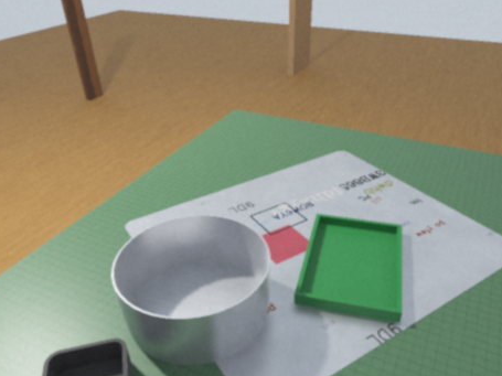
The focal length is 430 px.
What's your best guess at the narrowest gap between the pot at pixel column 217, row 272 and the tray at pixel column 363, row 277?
33 millimetres.

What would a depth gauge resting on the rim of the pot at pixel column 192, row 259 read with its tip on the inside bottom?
80 millimetres.

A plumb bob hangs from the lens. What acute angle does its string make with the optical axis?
59°.

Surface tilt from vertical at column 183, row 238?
2°.

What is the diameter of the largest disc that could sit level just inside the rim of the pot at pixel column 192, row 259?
188 millimetres.

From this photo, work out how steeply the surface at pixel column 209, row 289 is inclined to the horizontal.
0°.

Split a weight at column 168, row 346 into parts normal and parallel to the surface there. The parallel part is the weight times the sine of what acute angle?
87°.

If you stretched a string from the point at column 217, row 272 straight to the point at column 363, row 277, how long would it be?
209 millimetres.

